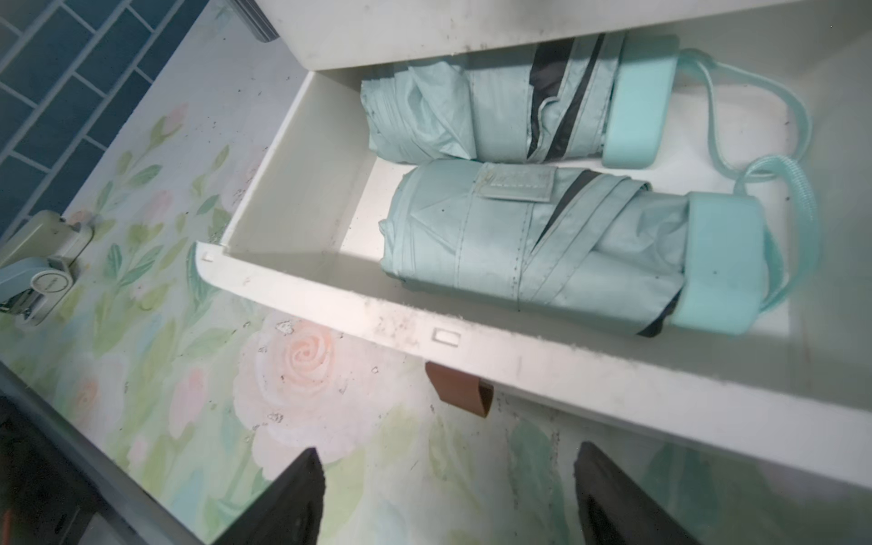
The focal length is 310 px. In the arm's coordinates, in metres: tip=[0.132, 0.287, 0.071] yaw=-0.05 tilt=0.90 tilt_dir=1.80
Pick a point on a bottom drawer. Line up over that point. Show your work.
Bottom drawer: pixel (472, 350)
Going straight down, the gripper lands at: (484, 443)
Gap right in the image: about 0.015 m, after correcting for the viewing angle (in raw pixels, the point is left of the landing spot)
Gap up in the image: about 0.028 m
Image right, in the arm's axes = (cos(yaw), sin(yaw)) = (cos(-0.05), sin(-0.05)) = (0.999, -0.050)
Image up, in the arm's axes = (-sin(yaw), cos(yaw)) = (0.050, 0.999)
Move = gap right * image right + gap up * image up = 0.015 * (0.999, -0.050) + 0.028 * (0.050, 0.999) = (0.016, 0.027) m
Target = tip + move = (0.132, 0.287) + (0.016, 0.027) = (0.148, 0.314) m
Distance to move = sqrt(0.016^2 + 0.027^2) = 0.031 m
Lined up already (within 0.02 m)? 0.031 >= 0.02, so no
